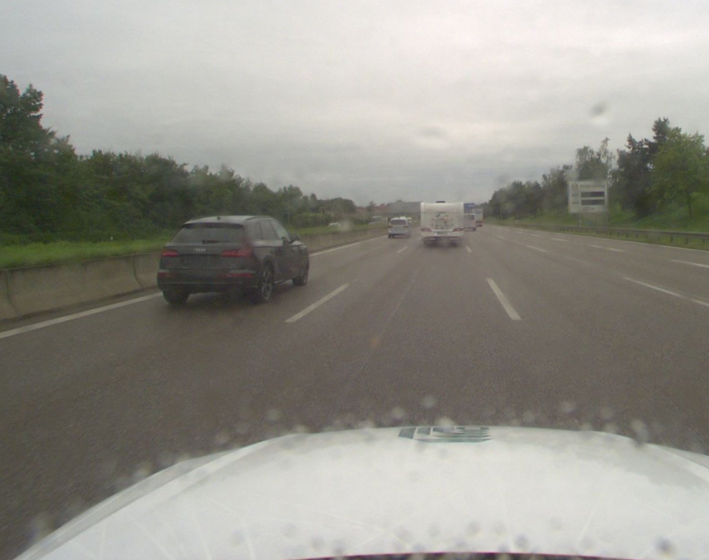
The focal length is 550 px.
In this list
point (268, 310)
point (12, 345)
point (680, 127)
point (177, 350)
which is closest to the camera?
point (177, 350)

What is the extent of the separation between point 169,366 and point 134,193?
71654 millimetres

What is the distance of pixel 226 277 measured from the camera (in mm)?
8987

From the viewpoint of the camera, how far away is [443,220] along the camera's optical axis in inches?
1165

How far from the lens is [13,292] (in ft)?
32.6

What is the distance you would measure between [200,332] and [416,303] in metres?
3.78

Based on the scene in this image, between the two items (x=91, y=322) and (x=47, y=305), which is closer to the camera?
(x=91, y=322)

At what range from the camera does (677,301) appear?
930 centimetres

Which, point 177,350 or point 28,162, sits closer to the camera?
point 177,350

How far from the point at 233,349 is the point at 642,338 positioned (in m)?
5.03

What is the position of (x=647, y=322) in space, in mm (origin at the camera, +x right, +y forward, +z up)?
(4227, 7536, -615)

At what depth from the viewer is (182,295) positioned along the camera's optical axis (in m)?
8.25

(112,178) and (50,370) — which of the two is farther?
(112,178)

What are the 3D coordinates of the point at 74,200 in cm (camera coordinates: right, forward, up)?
(-2666, 5834, 798)

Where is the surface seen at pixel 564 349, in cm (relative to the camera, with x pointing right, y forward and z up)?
(247, 627, -80)

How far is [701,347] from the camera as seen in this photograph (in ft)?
19.8

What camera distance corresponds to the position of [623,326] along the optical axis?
725 centimetres

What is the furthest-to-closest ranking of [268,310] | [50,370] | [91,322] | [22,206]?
1. [22,206]
2. [268,310]
3. [91,322]
4. [50,370]

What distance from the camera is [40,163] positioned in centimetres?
5797

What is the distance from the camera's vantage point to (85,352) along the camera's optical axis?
7.18 m

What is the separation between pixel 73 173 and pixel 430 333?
6797 centimetres

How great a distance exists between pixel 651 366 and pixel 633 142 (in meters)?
68.0

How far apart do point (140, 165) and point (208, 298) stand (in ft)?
233
